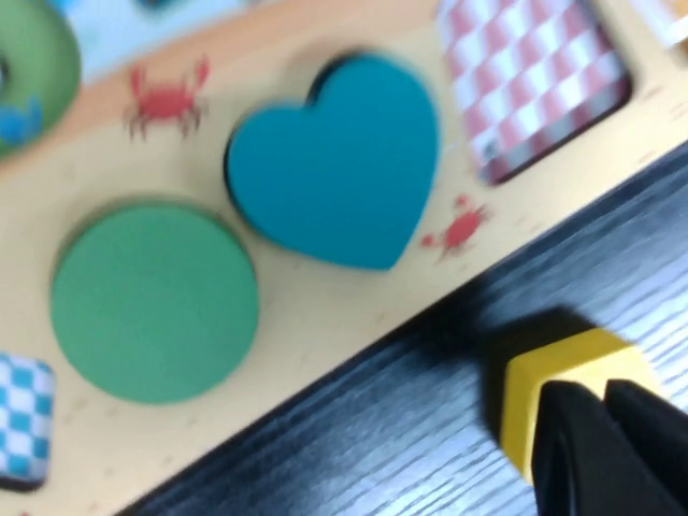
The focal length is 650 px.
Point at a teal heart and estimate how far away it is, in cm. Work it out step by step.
Location: (330, 174)
Endpoints: (297, 251), (373, 53)
Apparent span = sqrt((373 - 297)**2 + (251 - 53)**2) = 212 px
Actual span ~ 3.5 cm
Depth = focal length * actual span / apparent span = 650 * 3.5 / 212 = 10.7 cm
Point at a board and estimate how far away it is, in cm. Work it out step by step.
Location: (118, 446)
Endpoints: (180, 39), (376, 338)
Apparent span = sqrt((376 - 180)**2 + (338 - 39)**2) = 358 px
Actual span ~ 6.3 cm
Depth = focal length * actual span / apparent span = 650 * 6.3 / 358 = 11.4 cm
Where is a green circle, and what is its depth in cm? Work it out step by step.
Location: (156, 289)
Endpoints: (52, 303), (258, 303)
Apparent span = 258 - 52 = 206 px
Actual span ~ 3.3 cm
Depth = focal length * actual span / apparent span = 650 * 3.3 / 206 = 10.4 cm
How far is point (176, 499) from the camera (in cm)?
13.4
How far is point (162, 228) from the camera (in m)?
0.11
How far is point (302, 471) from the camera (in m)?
0.14
